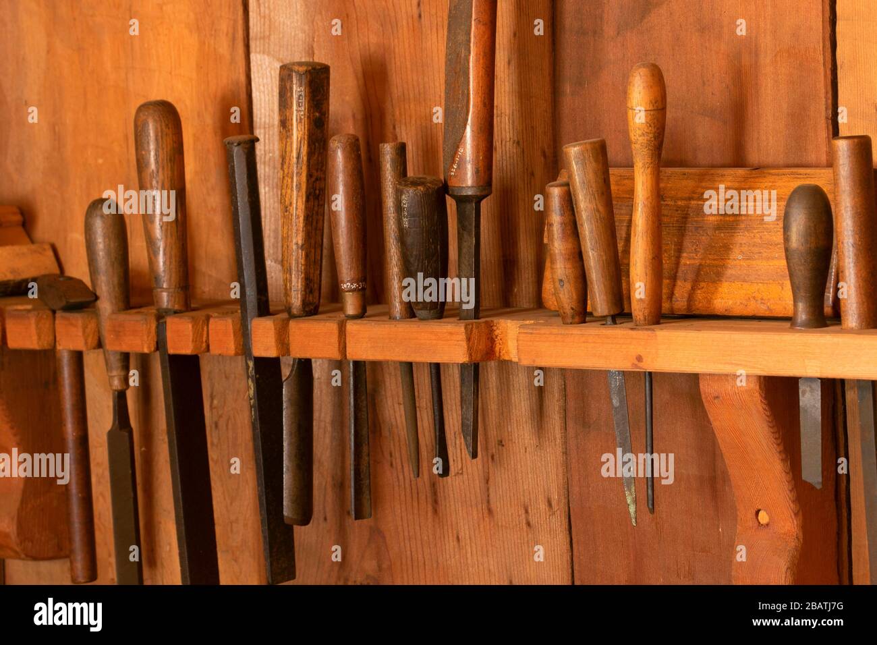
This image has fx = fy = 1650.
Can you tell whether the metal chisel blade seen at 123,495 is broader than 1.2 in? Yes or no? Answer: No.
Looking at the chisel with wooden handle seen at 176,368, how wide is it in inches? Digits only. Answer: 1.0
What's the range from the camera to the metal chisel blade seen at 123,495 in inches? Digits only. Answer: 42.1
